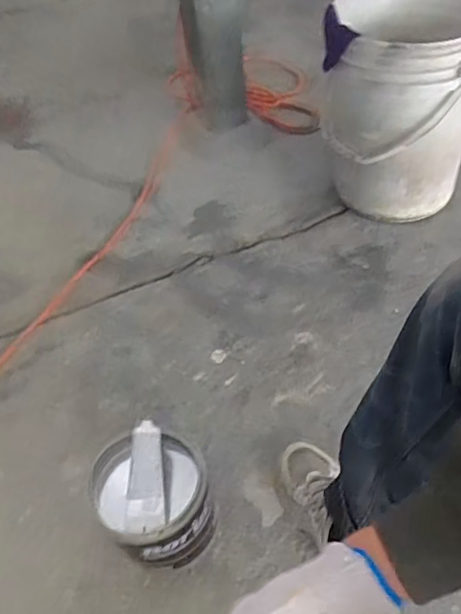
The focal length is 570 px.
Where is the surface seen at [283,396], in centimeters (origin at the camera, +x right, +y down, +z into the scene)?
(9.2, 15.4, 95.5)

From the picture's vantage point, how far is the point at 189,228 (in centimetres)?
127.2

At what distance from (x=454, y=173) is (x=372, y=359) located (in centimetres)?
48.3

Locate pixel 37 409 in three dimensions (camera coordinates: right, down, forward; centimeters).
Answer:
(-31.9, 17.4, 97.0)

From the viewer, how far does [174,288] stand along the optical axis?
112.8 cm

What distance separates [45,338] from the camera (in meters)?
1.067

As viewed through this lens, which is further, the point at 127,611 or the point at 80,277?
the point at 80,277

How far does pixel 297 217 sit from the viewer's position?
4.158 feet

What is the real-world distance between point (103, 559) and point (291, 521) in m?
0.282

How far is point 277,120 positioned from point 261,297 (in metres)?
0.615

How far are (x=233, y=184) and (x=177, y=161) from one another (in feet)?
0.674

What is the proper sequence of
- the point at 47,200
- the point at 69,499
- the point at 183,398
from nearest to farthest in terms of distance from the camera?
the point at 69,499, the point at 183,398, the point at 47,200

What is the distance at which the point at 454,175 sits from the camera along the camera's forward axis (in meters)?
1.198

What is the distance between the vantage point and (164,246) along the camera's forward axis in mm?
1243

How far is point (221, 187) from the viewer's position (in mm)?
1390

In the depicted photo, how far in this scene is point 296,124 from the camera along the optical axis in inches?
59.69

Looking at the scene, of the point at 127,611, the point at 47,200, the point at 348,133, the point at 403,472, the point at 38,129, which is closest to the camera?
the point at 403,472

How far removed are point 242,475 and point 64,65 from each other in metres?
1.437

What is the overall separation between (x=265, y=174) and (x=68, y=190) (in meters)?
0.470

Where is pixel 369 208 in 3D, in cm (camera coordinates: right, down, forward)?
(30.2, -20.9, 122.5)

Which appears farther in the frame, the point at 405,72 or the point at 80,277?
the point at 80,277

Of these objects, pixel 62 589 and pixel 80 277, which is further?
pixel 80 277

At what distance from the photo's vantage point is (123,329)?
3.514 ft
